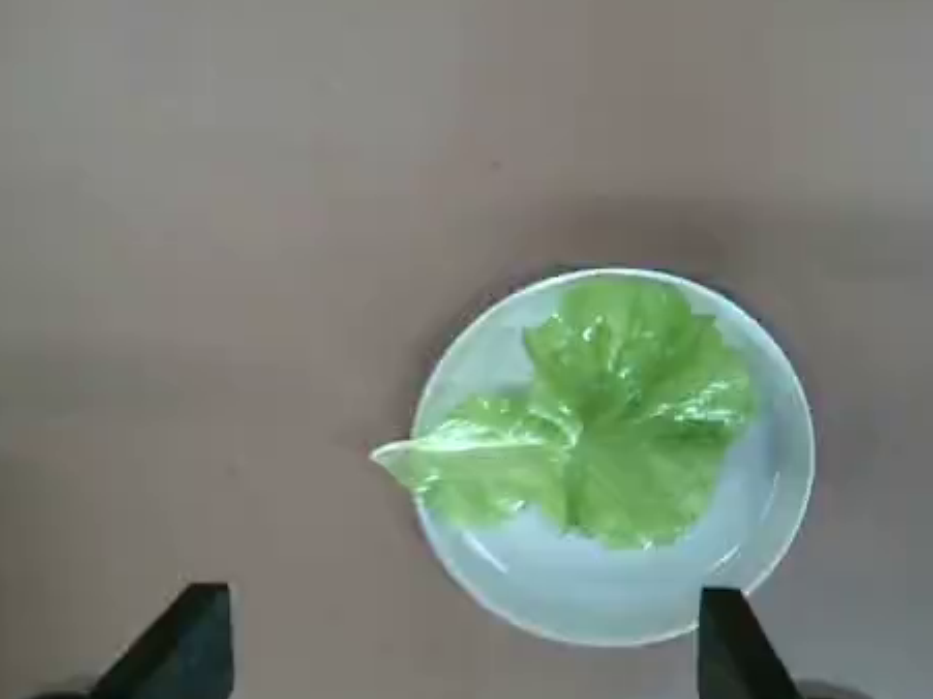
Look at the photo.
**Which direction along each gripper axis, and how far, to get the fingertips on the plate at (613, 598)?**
It's 54 mm to the right, 107 mm down and 228 mm forward.

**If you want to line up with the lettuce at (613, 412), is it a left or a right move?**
Right for the lettuce at (613, 412).

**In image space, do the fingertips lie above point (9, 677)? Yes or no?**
Yes.

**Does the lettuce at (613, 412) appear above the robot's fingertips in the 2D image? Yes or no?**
Yes.

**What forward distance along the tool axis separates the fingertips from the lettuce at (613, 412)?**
I'd say 214 mm.

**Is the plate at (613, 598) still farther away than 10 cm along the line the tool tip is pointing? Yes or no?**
Yes.

